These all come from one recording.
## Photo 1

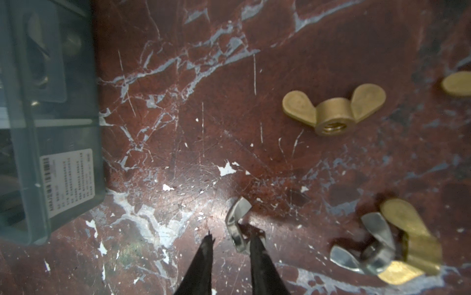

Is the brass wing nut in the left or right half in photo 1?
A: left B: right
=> B
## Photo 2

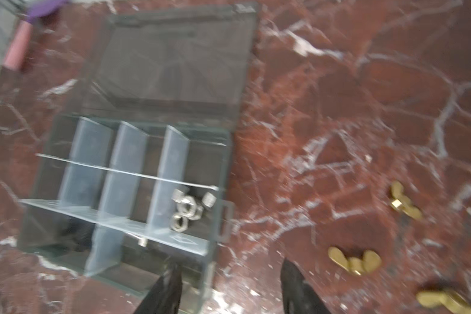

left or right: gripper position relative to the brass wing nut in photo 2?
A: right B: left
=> B
